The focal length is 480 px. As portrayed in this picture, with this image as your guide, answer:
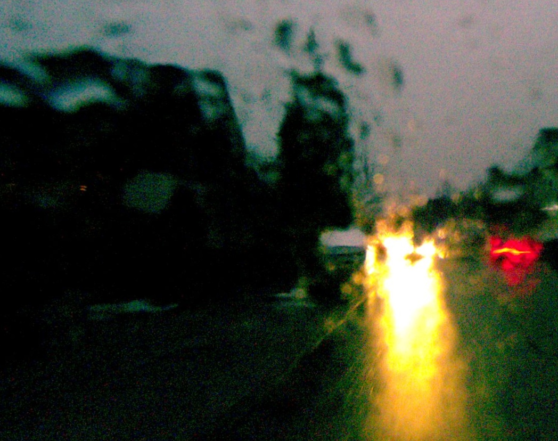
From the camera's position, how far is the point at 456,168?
30280mm

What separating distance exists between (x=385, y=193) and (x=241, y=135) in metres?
6.81

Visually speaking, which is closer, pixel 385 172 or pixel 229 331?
pixel 229 331

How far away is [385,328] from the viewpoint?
8864 mm

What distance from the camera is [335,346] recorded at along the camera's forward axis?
774cm

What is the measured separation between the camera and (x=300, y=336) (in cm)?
849

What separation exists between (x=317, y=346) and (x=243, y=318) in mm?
3010

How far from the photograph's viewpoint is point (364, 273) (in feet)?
52.6

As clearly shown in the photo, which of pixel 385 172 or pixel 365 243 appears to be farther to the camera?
pixel 385 172

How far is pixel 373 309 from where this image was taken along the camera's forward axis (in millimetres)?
11293

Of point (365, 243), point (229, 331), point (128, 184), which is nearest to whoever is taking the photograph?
point (229, 331)

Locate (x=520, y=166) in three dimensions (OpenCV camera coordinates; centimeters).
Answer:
(1836, -437, 3451)

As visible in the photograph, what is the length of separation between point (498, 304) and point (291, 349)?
18.7 feet

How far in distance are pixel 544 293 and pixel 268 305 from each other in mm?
7711

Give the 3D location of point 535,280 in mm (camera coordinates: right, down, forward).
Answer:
(9236, 2178, 16049)

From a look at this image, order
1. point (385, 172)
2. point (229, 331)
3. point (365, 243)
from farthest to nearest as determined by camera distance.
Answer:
point (385, 172) → point (365, 243) → point (229, 331)

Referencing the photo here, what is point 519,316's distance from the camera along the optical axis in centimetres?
869

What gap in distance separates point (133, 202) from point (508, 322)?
11.3 metres

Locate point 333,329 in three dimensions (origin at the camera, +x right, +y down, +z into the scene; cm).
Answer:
(99, 202, 905)

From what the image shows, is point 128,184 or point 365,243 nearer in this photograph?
point 128,184

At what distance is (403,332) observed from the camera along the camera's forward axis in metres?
8.47

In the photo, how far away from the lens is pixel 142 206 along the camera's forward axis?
1620cm

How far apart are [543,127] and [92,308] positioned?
48.2m
